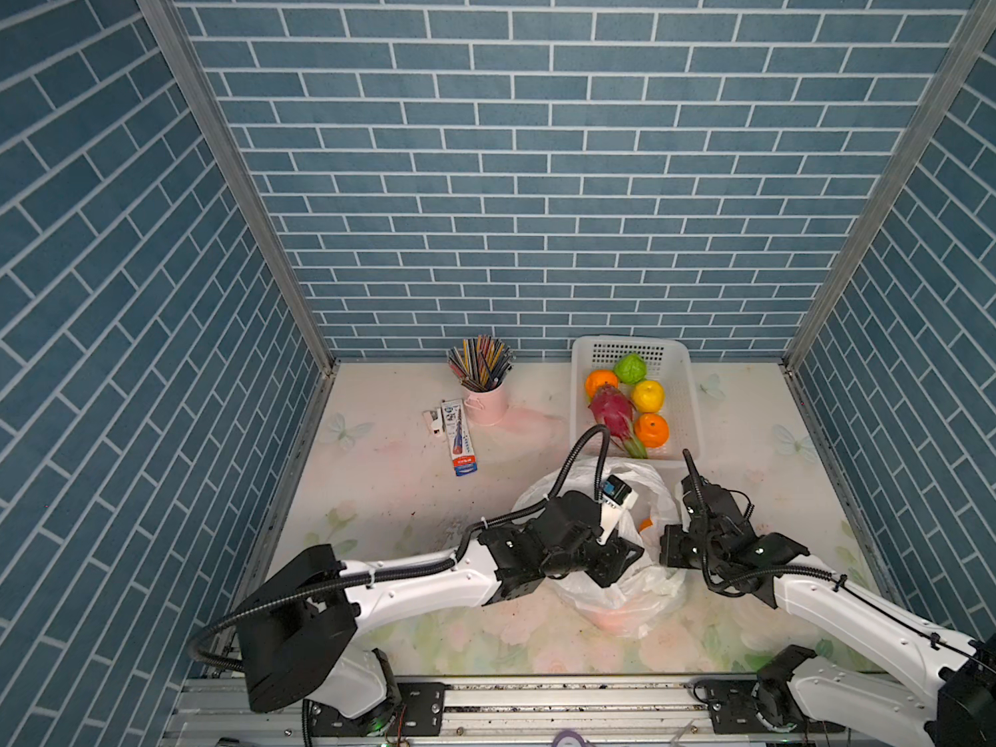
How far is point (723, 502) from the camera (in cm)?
65.7
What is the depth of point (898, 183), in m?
0.902
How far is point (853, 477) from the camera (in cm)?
104.4
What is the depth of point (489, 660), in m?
0.801
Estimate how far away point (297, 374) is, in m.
1.147
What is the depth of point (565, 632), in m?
0.830
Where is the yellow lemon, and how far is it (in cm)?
(648, 394), 108.0 cm
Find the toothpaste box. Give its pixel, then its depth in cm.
(458, 431), 107.9 cm
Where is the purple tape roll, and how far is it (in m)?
(562, 734), 0.739 m
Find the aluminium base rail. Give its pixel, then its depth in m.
(629, 740), 0.731 m
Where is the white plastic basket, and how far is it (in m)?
(668, 361), 1.161 m
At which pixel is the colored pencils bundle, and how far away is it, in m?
(480, 363), 1.055 m
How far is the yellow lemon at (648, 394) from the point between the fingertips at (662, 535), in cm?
33.1
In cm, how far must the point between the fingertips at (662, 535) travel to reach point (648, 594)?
11.2
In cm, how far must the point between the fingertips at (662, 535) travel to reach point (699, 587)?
11.8
